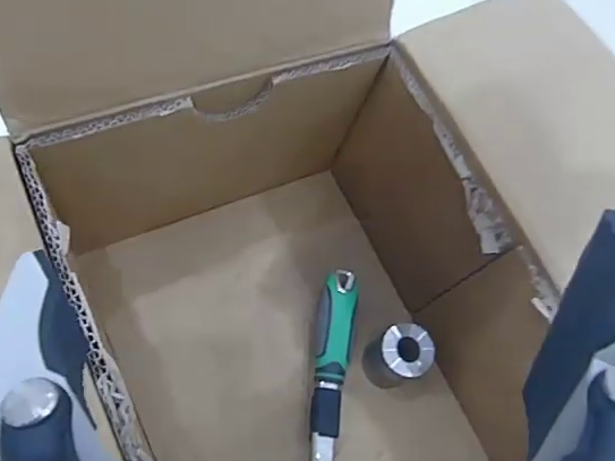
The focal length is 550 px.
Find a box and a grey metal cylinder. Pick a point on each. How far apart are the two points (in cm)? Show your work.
Box: at (176, 8), depth: about 26.8 cm
Grey metal cylinder: at (402, 352), depth: about 39.1 cm
Gap in the image plane: about 23.9 cm
Depth gap = 39.1 - 26.8 = 12.3 cm
Distance = sqrt(gap in the image plane^2 + depth gap^2) = sqrt(23.9^2 + 12.3^2) = 26.9 cm
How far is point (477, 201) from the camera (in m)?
0.331
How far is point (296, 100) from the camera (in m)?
0.351
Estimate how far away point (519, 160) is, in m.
0.323
